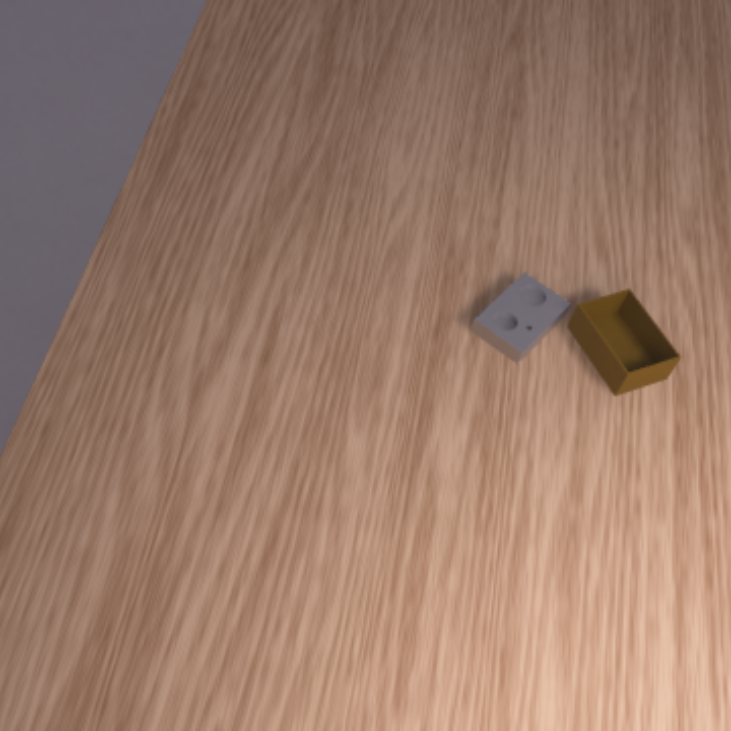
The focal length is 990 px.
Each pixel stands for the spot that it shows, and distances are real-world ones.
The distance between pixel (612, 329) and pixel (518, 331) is 10.2cm.
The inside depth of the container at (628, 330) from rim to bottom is 3.4cm.
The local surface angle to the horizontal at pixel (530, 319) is 0°.
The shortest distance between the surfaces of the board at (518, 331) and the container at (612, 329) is 0.9cm.
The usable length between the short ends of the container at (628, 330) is 8.3cm.
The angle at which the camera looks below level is 54°.
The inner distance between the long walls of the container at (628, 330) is 5.5cm.
